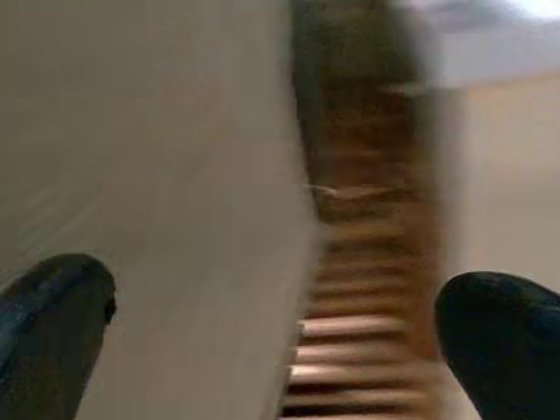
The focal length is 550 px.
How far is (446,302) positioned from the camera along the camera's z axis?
0.328 ft

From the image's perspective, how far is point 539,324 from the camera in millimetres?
75

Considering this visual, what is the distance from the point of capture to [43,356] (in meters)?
0.071

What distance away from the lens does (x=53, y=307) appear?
0.075m

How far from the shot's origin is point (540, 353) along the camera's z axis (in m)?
0.074

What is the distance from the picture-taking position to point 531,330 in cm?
7.5

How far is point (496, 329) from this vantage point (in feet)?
0.272

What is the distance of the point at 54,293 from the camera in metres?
0.077

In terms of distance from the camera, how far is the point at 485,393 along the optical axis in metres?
0.087
